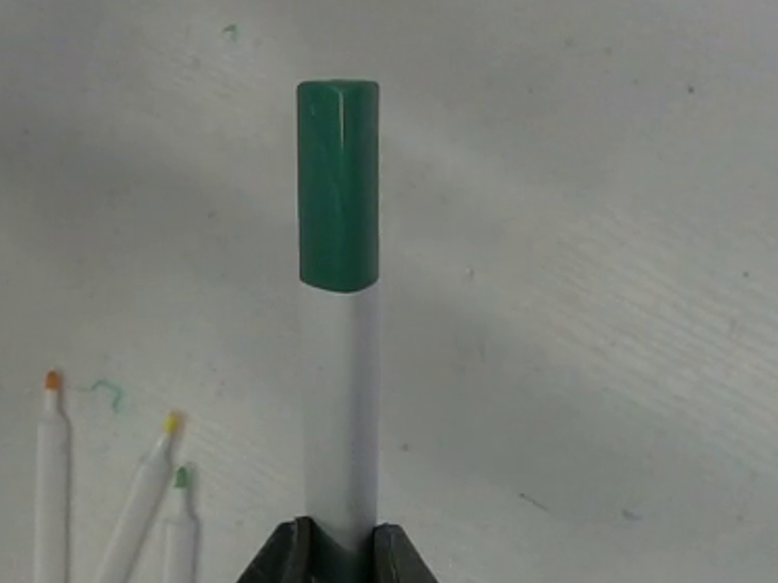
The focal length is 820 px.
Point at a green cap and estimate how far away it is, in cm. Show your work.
Pixel: (335, 109)
Endpoints: (338, 80), (338, 292)
Size in the image = 292 - 80 = 212 px
True size ~ 3.0 cm
Distance = focal length * true size / size in the image = 820 * 3.0 / 212 = 11.6 cm
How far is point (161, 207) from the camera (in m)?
0.319
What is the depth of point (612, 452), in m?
0.278
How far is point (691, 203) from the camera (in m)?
0.270
